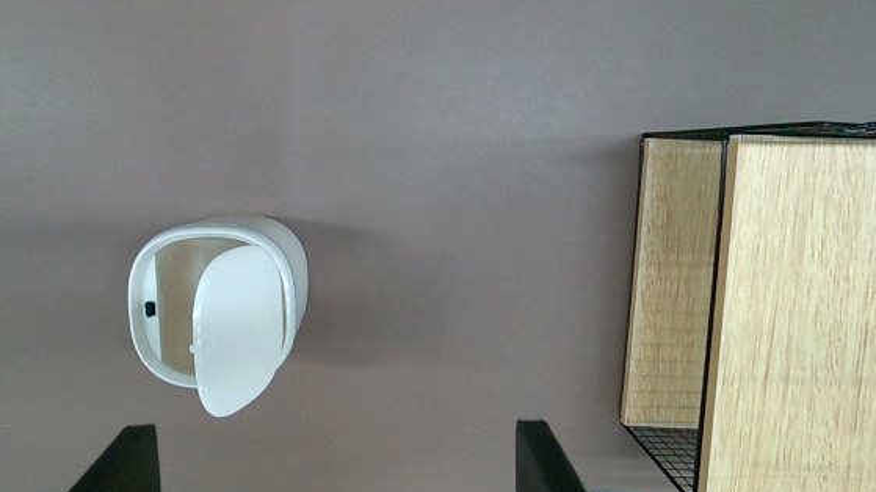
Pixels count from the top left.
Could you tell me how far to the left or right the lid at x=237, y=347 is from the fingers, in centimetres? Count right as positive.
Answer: -9.5
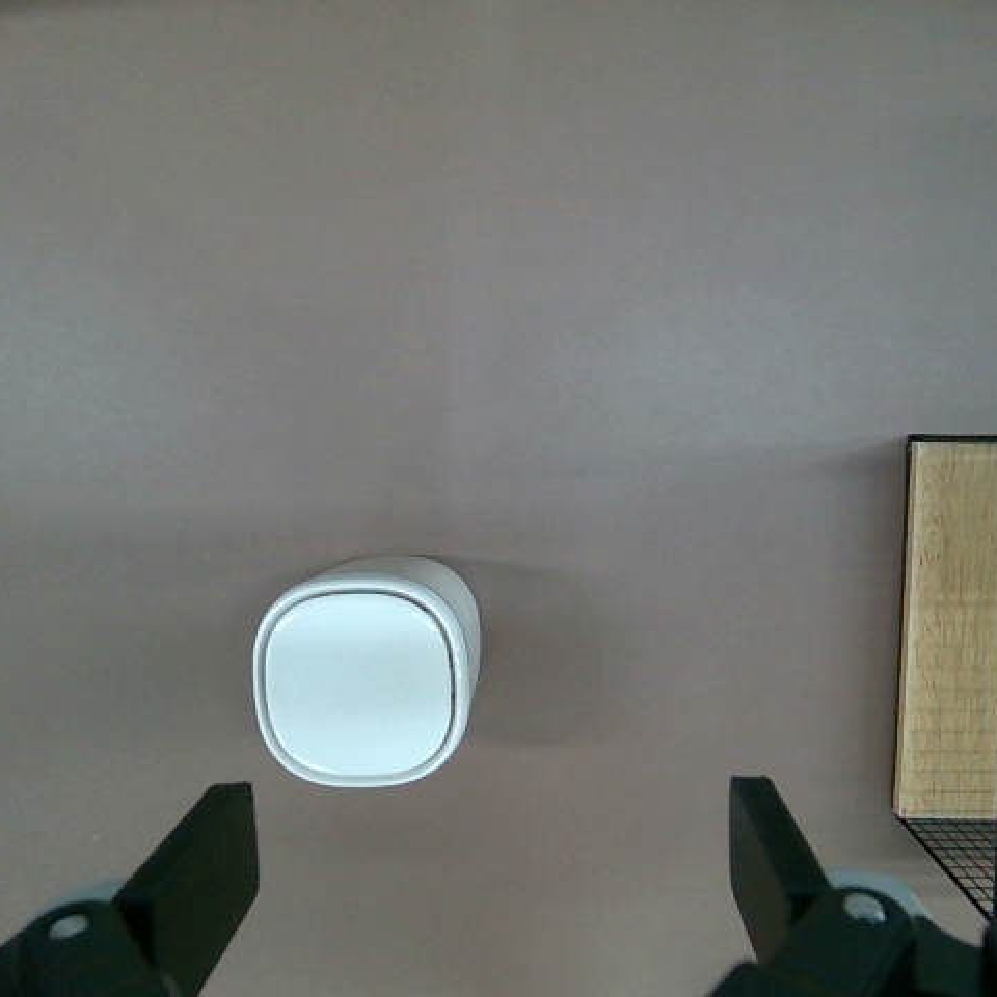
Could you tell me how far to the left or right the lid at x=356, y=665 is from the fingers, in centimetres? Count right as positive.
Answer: -11.1
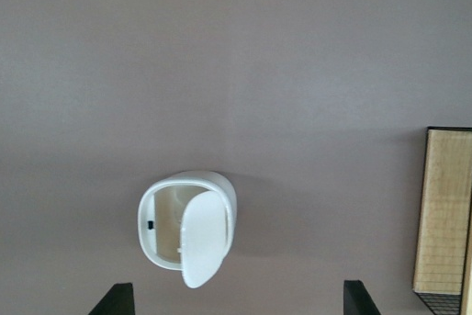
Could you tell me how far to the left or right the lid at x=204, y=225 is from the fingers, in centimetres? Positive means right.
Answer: -7.4
